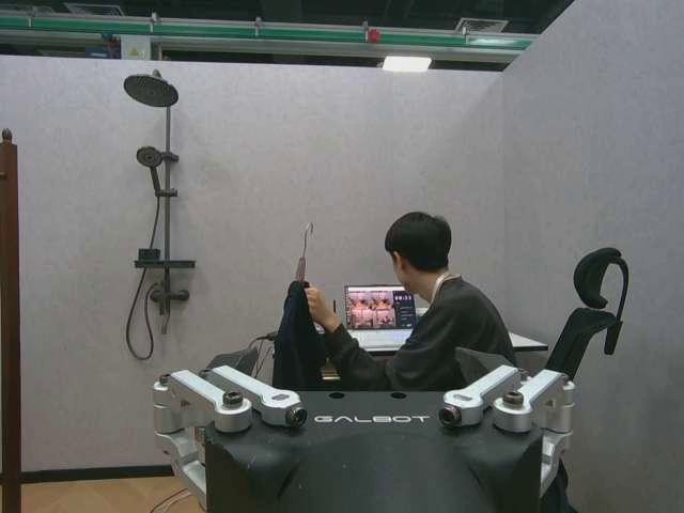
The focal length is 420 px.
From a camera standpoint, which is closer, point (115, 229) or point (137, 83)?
point (137, 83)

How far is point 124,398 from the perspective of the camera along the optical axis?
2.119 metres

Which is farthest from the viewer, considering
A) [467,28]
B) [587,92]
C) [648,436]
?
[467,28]

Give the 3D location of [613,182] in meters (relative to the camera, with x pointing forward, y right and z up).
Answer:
(1.486, 0.995, 0.274)

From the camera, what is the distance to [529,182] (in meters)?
2.042

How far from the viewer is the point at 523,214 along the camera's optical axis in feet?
6.932

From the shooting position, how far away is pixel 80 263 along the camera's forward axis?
211.0cm

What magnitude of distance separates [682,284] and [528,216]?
0.904 metres

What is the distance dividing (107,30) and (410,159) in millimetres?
3148

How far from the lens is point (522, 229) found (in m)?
2.126

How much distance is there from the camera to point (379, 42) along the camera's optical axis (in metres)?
3.859

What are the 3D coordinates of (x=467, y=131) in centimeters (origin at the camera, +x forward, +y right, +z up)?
(229.3, 72.0, 69.8)

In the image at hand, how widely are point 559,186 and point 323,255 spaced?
115.9 centimetres

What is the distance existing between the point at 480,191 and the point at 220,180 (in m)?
1.402

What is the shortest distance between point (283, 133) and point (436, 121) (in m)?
0.834

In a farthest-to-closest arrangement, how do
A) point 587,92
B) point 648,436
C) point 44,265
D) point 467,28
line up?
1. point 467,28
2. point 44,265
3. point 587,92
4. point 648,436

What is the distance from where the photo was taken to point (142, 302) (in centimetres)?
213.2

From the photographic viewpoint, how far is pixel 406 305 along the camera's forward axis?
80.70 inches

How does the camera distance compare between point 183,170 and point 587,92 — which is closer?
point 587,92

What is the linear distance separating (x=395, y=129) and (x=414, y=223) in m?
1.189

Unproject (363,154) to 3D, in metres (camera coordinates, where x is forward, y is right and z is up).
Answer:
(2.243, 0.145, 0.560)

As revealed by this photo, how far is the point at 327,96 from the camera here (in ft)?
7.316

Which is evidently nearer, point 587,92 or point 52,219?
point 587,92
